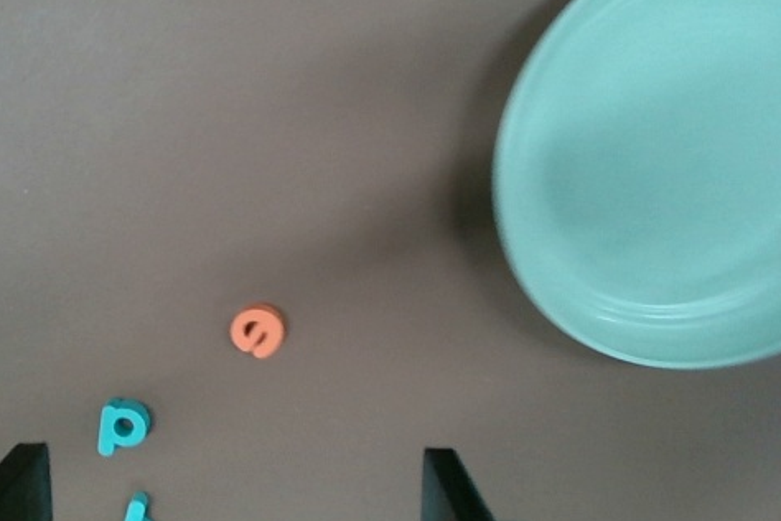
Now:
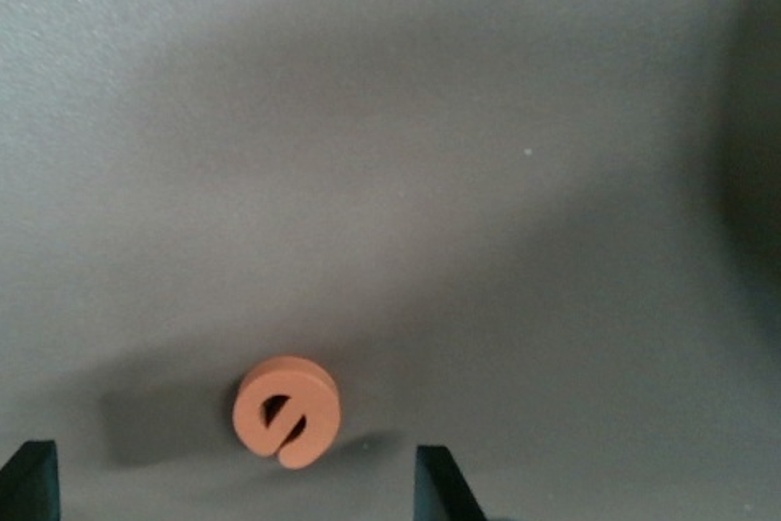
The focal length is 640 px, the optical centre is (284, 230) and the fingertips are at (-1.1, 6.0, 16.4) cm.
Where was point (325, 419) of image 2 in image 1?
[275, 333]
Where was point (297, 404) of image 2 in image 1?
[261, 326]
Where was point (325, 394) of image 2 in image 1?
[274, 321]
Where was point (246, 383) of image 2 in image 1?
[236, 315]
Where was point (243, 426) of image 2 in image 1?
[234, 336]
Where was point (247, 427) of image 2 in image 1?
[237, 337]
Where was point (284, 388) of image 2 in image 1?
[255, 318]
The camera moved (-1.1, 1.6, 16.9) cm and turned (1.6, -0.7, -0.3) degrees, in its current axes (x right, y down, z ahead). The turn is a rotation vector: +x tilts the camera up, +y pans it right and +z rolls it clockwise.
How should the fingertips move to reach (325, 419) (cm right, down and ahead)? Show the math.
Match in image 1: (275, 333)
Lens distortion: small
Corrected for the turn = (275, 333) rotated by (-1.6, 0.7, 0.3) degrees = (282, 351)
Disparity in y = 351 - 419 = -68 px
Pixels from centre = 351 - 230 = 121 px
Depth = (focal length * move down - pixels from centre * move ahead) / disparity = (640 * 1.6 - 121 * 16.9) / (-68) = (1024 - 2044.9) / (-68) = -1020.9 / (-68) = 15.0 cm
Right of the camera = (x - centre x) * depth / focal length = (325 - 284) * 15.0 / 640 = 1.0 cm
Down from the camera = (y - centre y) * depth / focal length = (419 - 230) * 15.0 / 640 = 4.4 cm
From the fingertips = (right, down, depth) - fingertips = (1.0, 4.4, 15.0) - (-1.1, 6.0, 16.4) = (2.1, -1.6, -1.4) cm
If I closed now, would that point be between the fingertips? maybe
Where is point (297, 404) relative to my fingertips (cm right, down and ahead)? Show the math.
Match in image 1: (261, 326)
Lens distortion: small
Corrected for the turn = (261, 326) rotated by (-1.6, 0.7, 0.3) degrees = (268, 344)
Disparity in y = 344 - 404 = -60 px
Pixels from centre = 344 - 230 = 114 px
Depth = (focal length * move down - pixels from centre * move ahead) / disparity = (640 * 1.6 - 114 * 16.9) / (-60) = (1024 - 1926.6) / (-60) = -902.6 / (-60) = 15.0 cm
Right of the camera = (x - centre x) * depth / focal length = (297 - 284) * 15.0 / 640 = 0.3 cm
Down from the camera = (y - centre y) * depth / focal length = (404 - 230) * 15.0 / 640 = 4.1 cm
From the fingertips = (right, down, depth) - fingertips = (0.3, 4.1, 15.0) - (-1.1, 6.0, 16.4) = (1.4, -1.9, -1.4) cm
If I closed now, would that point be between the fingertips? no
